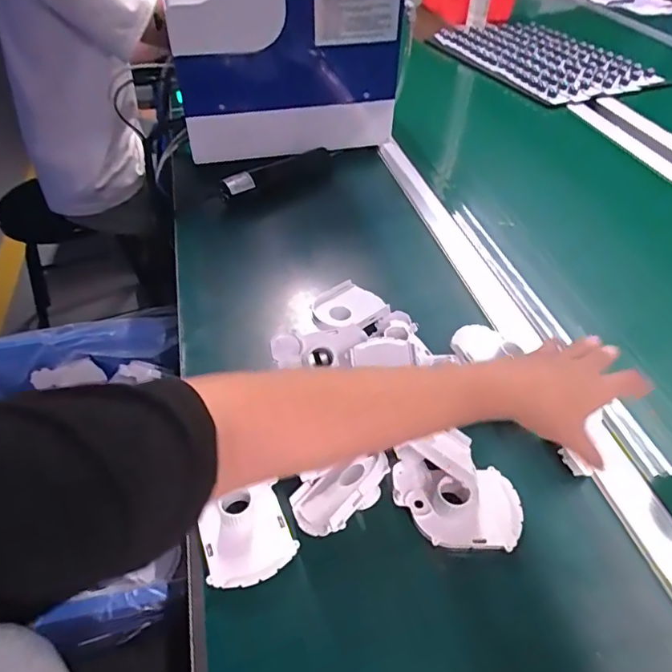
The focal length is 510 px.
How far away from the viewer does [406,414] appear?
1.138 feet

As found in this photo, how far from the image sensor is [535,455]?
1.547 ft

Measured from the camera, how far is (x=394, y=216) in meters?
0.754

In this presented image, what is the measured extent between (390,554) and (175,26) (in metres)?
0.707

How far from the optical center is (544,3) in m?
1.686

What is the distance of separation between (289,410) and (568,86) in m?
1.021

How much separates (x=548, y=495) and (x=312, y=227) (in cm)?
48.6

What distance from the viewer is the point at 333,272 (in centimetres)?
76.9

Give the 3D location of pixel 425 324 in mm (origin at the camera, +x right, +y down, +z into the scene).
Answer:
(130, -17, 738)

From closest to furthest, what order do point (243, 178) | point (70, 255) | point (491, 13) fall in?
point (243, 178)
point (491, 13)
point (70, 255)

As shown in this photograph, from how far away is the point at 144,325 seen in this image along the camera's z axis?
73.9 cm

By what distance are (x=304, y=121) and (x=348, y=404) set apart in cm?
56.9

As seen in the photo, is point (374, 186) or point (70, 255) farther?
point (70, 255)

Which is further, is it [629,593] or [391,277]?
[391,277]

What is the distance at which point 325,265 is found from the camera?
0.765 metres

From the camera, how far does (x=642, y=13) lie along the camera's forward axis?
1.494 metres

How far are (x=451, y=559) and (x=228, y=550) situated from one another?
0.173 meters

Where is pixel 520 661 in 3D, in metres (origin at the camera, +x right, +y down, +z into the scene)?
(0.131, 0.232, 0.364)

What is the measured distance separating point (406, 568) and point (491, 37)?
124.9 centimetres

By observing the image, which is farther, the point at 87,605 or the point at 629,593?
the point at 87,605

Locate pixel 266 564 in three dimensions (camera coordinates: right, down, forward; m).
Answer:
(-0.052, 0.172, 0.380)

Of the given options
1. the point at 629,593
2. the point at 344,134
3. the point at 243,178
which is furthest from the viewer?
the point at 344,134

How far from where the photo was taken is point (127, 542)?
0.265 meters
